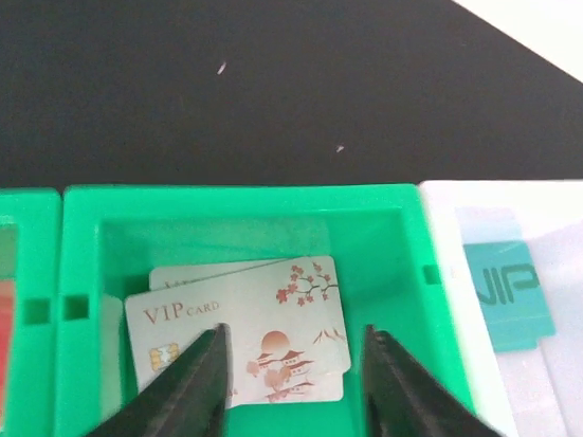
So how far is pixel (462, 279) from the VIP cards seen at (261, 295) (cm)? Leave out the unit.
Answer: 8.9
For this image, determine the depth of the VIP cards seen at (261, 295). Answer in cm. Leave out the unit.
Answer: 19.3
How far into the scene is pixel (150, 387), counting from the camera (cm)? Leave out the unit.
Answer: 6.5
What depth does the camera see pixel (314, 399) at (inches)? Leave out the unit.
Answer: 7.2
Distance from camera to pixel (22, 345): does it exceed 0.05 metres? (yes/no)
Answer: yes
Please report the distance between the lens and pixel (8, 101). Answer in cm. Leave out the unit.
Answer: 20.8
